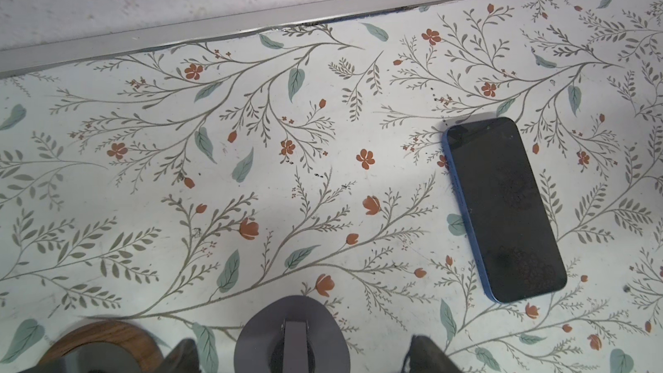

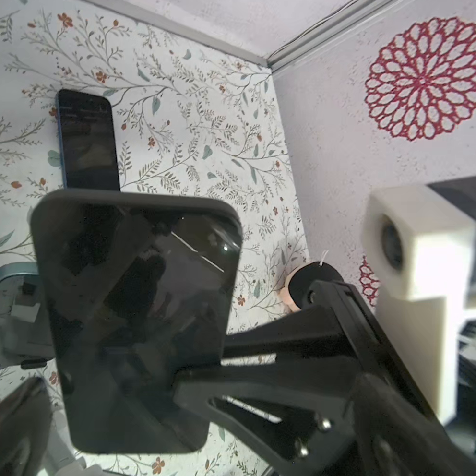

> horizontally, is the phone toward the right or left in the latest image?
left
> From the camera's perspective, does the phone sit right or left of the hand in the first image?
right
